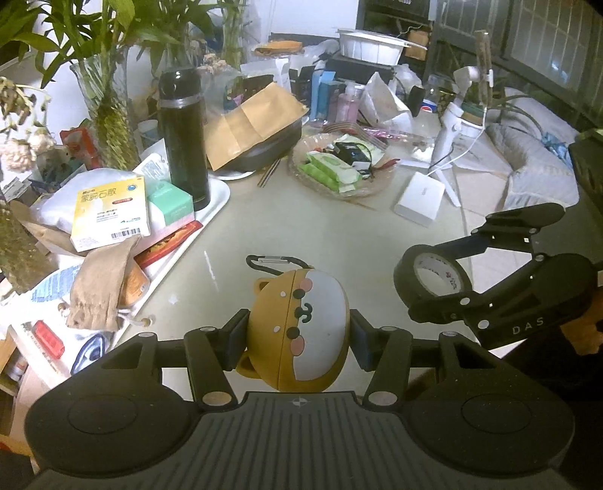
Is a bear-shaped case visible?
Yes.
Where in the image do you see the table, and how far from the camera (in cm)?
(x=320, y=234), 45.2 centimetres
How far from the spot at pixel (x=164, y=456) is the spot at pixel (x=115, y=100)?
48.9 centimetres.
